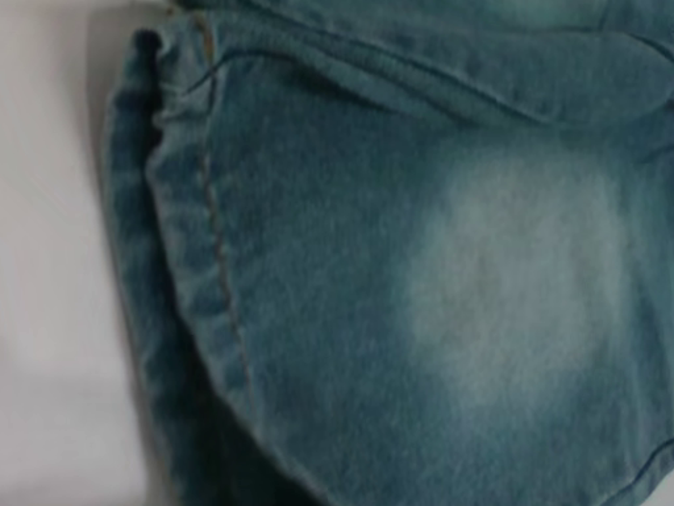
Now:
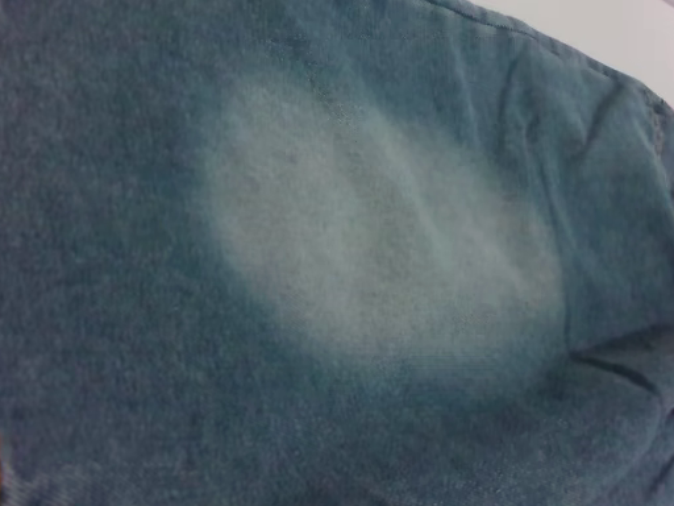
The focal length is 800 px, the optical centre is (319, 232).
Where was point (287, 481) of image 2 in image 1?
[396, 22]
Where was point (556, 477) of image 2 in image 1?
[595, 95]
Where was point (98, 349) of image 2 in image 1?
out of view
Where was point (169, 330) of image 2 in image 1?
out of view
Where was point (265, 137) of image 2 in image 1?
out of view
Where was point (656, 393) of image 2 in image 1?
out of view
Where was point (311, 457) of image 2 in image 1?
[410, 18]
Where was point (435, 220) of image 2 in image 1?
out of view
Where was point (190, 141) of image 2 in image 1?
out of view
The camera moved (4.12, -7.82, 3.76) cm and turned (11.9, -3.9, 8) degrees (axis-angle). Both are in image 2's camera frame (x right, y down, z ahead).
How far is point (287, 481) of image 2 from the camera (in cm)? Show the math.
Match in image 1: (396, 22)
Lens distortion: small
With the camera's turn undone = (396, 22) rotated by (-11.9, 3.9, -8) degrees = (430, 179)
Disparity in y = 179 - 481 = -302 px
Pixels from centre = 179 - 232 = -53 px
Depth = (focal length × move down - pixels from centre × move ahead) / disparity = (800 × (-7.82) - (-53) × 3.76) / (-302) = (-6256 - (-199.28)) / (-302) = -6056.72 / (-302) = 20.1 cm
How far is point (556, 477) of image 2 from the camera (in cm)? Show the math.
Match in image 1: (595, 95)
Lens distortion: small
With the camera's turn undone = (595, 95) rotated by (-11.9, 3.9, -8) degrees = (641, 220)
Disparity in y = 220 - 477 = -257 px
Pixels from centre = 220 - 232 = -12 px
Depth = (focal length × move down - pixels from centre × move ahead) / disparity = (800 × (-7.82) - (-12) × 3.76) / (-257) = (-6256 - (-45.12)) / (-257) = -6210.88 / (-257) = 24.2 cm
